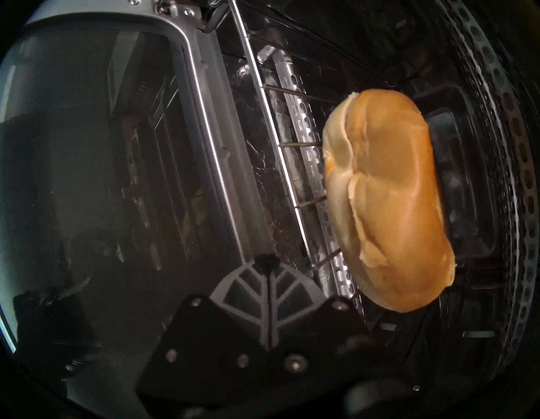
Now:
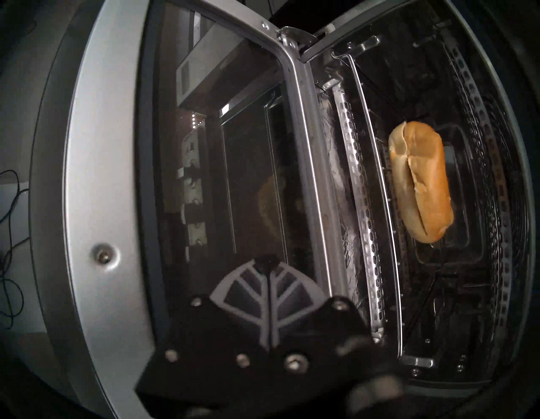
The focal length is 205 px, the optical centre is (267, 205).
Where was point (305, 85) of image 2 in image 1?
[210, 64]
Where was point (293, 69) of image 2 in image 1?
[187, 46]
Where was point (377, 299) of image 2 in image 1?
hidden
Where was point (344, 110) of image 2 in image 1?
[293, 87]
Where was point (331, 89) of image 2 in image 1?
[271, 59]
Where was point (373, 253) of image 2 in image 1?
[349, 281]
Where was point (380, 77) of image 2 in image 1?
[338, 32]
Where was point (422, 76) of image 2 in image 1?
[400, 24]
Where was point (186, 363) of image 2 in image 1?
on the gripper
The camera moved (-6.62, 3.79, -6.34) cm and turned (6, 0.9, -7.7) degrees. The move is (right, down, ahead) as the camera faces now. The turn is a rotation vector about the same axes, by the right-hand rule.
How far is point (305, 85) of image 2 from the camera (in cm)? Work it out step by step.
Same point in image 1: (210, 64)
Lens distortion: too large to triangulate
Estimated depth ≈ 19.7 cm
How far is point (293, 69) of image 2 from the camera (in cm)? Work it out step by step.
Same point in image 1: (187, 46)
Lens distortion: too large to triangulate
Estimated depth ≈ 19.2 cm
